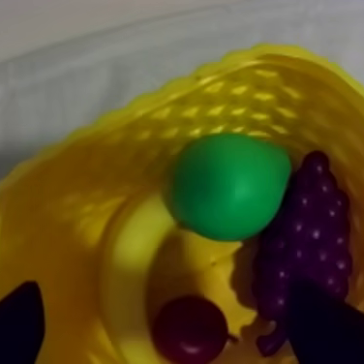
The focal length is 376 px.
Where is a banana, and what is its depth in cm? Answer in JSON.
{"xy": [127, 262], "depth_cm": 24.2}
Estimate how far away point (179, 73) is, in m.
0.288
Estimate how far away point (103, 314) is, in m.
0.242
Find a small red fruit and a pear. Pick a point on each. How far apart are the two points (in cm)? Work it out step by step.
Small red fruit: at (191, 329), depth ≈ 22.6 cm
Pear: at (228, 186), depth ≈ 20.6 cm
Difference across the image ≈ 9.3 cm
Depth difference = 22.6 - 20.6 = 2.0 cm
Distance = √(difference across the image² + depth difference²) = √(9.3² + 2.0²) = 9.5 cm
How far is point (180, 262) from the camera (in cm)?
25.6
